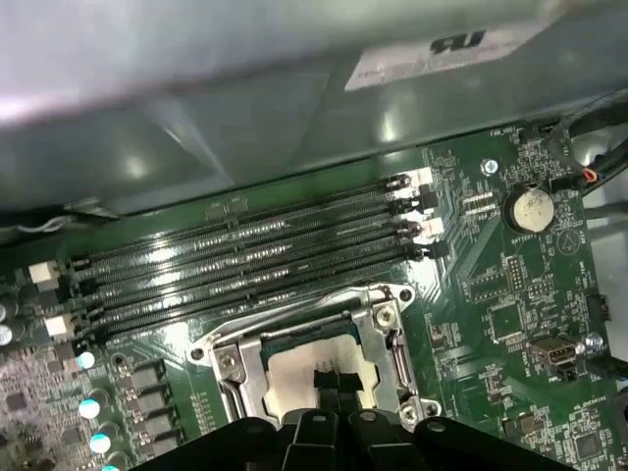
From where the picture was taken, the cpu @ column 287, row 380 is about 17 cm away.
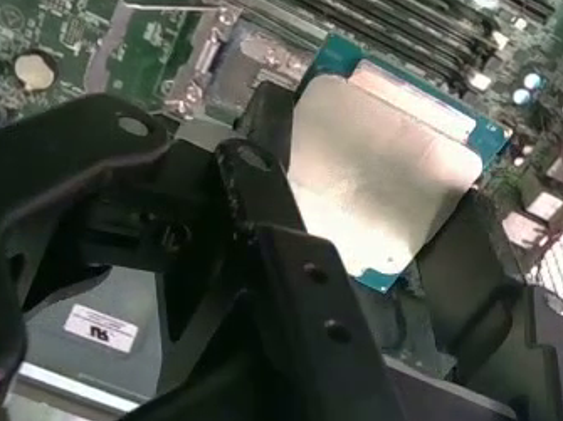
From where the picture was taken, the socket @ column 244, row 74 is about 34 cm away.
